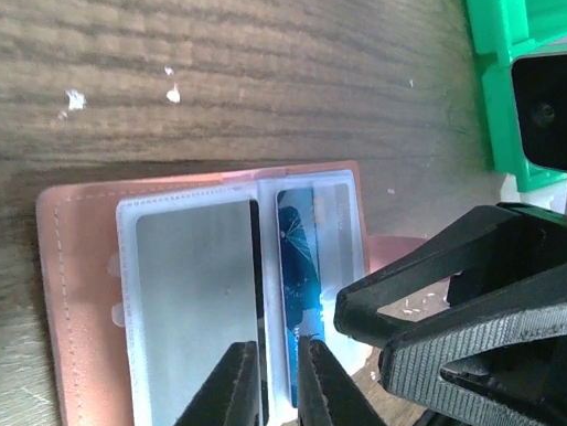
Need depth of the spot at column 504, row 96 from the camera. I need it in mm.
About 378 millimeters
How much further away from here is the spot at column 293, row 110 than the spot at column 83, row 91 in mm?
About 71 millimeters
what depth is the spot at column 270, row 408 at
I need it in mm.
About 163 millimeters
